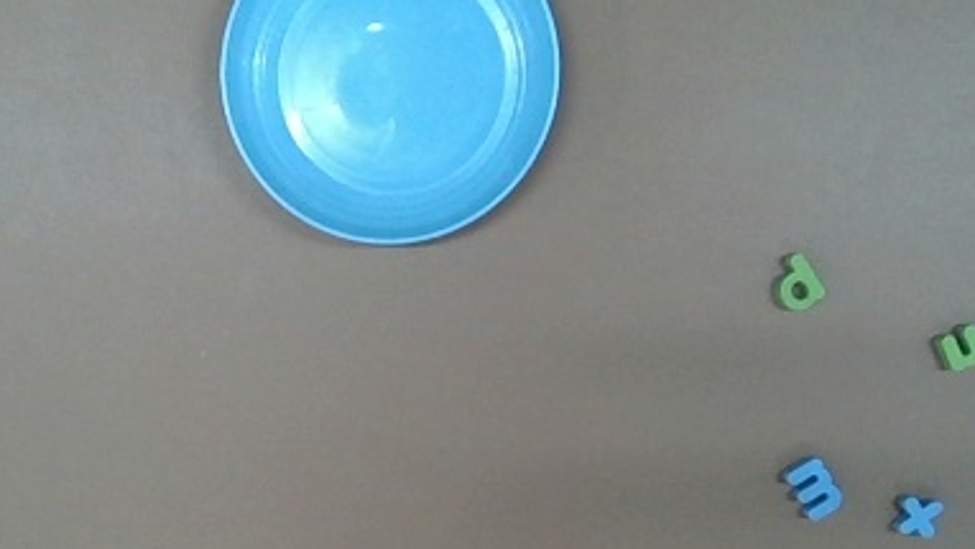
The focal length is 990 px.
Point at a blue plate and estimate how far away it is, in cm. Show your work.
Position in the image: (394, 70)
Opposite edges: (218, 71), (560, 71)
Apparent size = 560 - 218 = 342 px
Physical size: about 20.1 cm
Depth = focal length * physical size / apparent size = 990 * 20.1 / 342 = 58.2 cm
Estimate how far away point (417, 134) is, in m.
0.603
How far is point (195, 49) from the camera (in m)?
0.607
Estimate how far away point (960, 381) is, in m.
0.616
